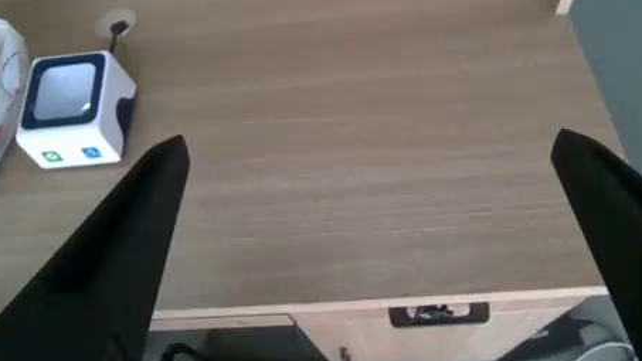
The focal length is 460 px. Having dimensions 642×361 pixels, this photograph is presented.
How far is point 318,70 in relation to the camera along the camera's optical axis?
21.71 inches

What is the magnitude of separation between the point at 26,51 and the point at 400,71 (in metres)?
0.456

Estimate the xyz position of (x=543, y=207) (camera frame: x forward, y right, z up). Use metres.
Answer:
(0.449, 0.219, -0.026)

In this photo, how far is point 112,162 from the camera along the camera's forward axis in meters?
0.520

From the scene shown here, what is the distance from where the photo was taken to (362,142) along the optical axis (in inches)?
19.62

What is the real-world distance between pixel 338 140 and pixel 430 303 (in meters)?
0.193

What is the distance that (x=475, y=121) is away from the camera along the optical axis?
19.63 inches

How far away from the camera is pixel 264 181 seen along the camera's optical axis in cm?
48.6

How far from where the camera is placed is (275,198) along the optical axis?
476mm

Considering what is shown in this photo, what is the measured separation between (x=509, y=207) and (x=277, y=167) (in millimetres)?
239

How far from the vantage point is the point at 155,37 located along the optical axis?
1.986 ft

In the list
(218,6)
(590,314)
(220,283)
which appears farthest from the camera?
(590,314)

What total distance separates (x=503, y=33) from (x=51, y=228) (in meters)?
0.553

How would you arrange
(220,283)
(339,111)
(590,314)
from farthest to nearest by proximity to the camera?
(590,314) → (339,111) → (220,283)

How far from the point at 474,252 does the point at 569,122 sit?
188 millimetres

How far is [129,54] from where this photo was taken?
597 millimetres

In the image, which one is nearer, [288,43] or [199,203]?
[199,203]

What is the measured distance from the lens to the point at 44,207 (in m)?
0.499

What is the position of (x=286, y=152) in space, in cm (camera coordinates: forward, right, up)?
(50.2, -3.6, 3.1)

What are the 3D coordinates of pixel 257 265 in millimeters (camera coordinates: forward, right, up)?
(444, -60, -81)

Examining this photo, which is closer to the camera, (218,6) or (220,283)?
(220,283)

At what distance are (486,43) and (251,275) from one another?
1.251ft

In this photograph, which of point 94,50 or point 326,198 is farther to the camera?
point 94,50
